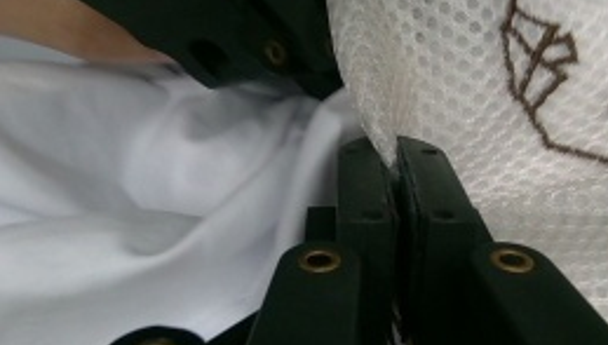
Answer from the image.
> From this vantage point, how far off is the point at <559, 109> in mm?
That's 167 millimeters.
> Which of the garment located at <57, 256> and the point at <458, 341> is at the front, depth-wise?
The point at <458, 341>.
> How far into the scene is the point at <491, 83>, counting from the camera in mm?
That's 165 millimeters.
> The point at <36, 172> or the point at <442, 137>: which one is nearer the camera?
The point at <442, 137>, it seems.
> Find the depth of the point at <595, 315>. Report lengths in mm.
Roughly 59 millimeters.
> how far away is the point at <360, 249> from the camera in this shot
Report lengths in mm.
About 80 millimeters from the camera.
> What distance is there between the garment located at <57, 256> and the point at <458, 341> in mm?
Around 146 millimeters, point to point.
